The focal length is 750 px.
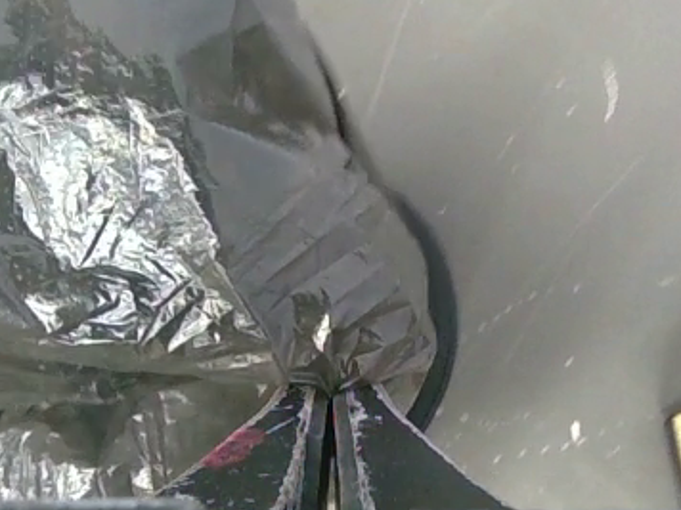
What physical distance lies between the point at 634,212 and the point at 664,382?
106 mm

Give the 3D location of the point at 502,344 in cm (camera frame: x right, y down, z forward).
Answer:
(10.0, 5.6, 46.4)

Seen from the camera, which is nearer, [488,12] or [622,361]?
[622,361]

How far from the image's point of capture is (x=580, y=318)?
45.7cm

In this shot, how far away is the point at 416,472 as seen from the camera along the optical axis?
8.5 centimetres

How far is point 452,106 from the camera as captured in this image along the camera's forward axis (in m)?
0.509

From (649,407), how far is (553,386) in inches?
2.19

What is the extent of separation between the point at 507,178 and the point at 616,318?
0.367ft

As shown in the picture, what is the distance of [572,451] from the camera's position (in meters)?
0.440

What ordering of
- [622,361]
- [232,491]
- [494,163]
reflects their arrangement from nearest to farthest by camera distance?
[232,491] → [622,361] → [494,163]

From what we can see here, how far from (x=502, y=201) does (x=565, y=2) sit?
0.484ft

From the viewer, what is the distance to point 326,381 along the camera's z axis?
119 mm

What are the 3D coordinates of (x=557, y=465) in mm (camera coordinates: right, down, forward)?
(128, 124, 440)

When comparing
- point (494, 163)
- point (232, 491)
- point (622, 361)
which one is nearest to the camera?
point (232, 491)

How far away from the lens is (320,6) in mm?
551

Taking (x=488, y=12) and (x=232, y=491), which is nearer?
(x=232, y=491)

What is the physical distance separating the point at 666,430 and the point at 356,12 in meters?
0.349

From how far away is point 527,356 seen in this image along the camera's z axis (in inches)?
18.05

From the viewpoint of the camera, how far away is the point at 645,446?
431 millimetres

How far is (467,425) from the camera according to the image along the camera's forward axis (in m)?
0.457

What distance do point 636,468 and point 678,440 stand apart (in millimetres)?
30

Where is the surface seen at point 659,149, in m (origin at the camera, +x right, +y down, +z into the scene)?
(0.201, -0.067, 0.470)
